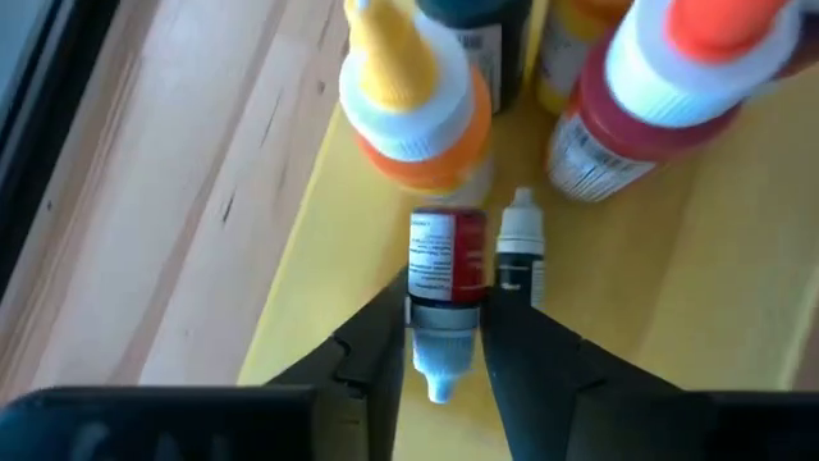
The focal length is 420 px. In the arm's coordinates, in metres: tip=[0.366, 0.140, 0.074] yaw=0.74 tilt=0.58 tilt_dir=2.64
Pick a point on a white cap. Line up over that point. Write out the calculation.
White cap: pixel (443, 343)
Going straight down, the gripper lands at: (450, 306)
Error right in the picture ~ -0.001 m
Error up in the picture ~ -0.009 m
Picture right, in the arm's axes = (cos(yaw), sin(yaw)) = (cos(0.74), sin(0.74)) = (0.738, 0.674)
Picture up, in the arm's axes = (-sin(yaw), cos(yaw)) = (-0.674, 0.738)
Move = error right * picture right + error up * picture up = -0.001 * (0.738, 0.674) + (-0.009) * (-0.674, 0.738) = (0.005, -0.007) m
Goal = tip + move = (0.366, 0.140) + (0.005, -0.007) = (0.371, 0.133) m
Distance to move = sqrt(0.005**2 + (-0.007)**2) = 0.009 m
Lined up before the move (within 0.02 m)? 0.009 < 0.02, so yes
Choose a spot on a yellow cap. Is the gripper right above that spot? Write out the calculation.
Yellow cap: pixel (412, 95)
Going straight down, the gripper lands at: (450, 306)
Error right in the picture ~ -0.002 m
Error up in the picture ~ 0.040 m
Picture right, in the arm's axes = (cos(yaw), sin(yaw)) = (cos(0.74), sin(0.74)) = (0.738, 0.674)
Picture up, in the arm's axes = (-sin(yaw), cos(yaw)) = (-0.674, 0.738)
Move = error right * picture right + error up * picture up = -0.002 * (0.738, 0.674) + 0.040 * (-0.674, 0.738) = (-0.028, 0.028) m
Goal = tip + move = (0.366, 0.140) + (-0.028, 0.028) = (0.338, 0.168) m
Distance to move = sqrt((-0.028)**2 + 0.028**2) = 0.040 m
Lined up (within 0.02 m)? 0.040 >= 0.02, so no
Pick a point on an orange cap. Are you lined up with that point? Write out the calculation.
Orange cap: pixel (724, 26)
Going straight down, the gripper lands at: (450, 306)
Error right in the picture ~ 0.050 m
Error up in the picture ~ 0.043 m
Picture right, in the arm's axes = (cos(yaw), sin(yaw)) = (cos(0.74), sin(0.74)) = (0.738, 0.674)
Picture up, in the arm's axes = (-sin(yaw), cos(yaw)) = (-0.674, 0.738)
Move = error right * picture right + error up * picture up = 0.050 * (0.738, 0.674) + 0.043 * (-0.674, 0.738) = (0.008, 0.065) m
Goal = tip + move = (0.366, 0.140) + (0.008, 0.065) = (0.374, 0.205) m
Distance to move = sqrt(0.008**2 + 0.065**2) = 0.065 m
Lined up (within 0.02 m)? 0.065 >= 0.02, so no
